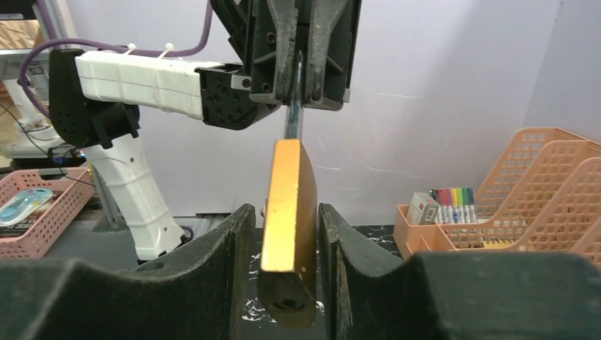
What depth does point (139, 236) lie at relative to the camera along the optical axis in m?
0.475

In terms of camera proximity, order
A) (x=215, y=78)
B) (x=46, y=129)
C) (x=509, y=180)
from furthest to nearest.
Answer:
(x=46, y=129) > (x=509, y=180) > (x=215, y=78)

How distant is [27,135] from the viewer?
1129mm

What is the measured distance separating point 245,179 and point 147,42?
1.238ft

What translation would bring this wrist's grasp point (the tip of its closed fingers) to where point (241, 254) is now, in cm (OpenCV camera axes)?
(-1.5, 1.3, -3.4)

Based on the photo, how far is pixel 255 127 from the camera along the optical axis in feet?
2.404

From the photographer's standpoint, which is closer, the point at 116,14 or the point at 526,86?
the point at 116,14

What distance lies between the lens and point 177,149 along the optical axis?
2.474 ft

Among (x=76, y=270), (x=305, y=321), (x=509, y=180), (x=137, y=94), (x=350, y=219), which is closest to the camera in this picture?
(x=76, y=270)

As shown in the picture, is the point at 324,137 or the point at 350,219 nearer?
the point at 324,137

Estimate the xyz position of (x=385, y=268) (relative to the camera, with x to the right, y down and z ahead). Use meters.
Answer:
(0.020, 0.022, 0.072)

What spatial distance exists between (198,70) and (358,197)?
60.0 centimetres

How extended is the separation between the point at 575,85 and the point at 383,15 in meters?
0.411

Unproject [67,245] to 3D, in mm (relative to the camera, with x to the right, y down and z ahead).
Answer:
(-566, 176, 738)

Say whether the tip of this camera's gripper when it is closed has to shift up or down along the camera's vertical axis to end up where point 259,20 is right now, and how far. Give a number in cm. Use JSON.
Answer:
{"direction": "up", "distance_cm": 11.1}

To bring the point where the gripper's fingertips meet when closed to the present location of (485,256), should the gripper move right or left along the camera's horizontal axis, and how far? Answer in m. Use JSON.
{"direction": "right", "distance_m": 0.028}

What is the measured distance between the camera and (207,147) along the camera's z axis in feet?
2.471

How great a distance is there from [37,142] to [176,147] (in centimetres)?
77.8

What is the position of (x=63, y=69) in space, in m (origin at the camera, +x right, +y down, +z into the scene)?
(-0.281, -0.123, 0.360)

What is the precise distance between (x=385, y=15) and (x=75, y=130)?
0.590 m

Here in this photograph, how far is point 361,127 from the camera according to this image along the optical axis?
28.98 inches

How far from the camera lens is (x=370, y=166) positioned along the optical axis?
78.4 cm

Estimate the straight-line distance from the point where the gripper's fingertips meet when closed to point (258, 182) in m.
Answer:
0.659

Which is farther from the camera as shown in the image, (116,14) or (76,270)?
(116,14)

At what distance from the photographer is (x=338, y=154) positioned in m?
0.766

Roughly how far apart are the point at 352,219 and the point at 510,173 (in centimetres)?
38.8

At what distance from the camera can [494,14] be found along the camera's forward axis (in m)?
0.635
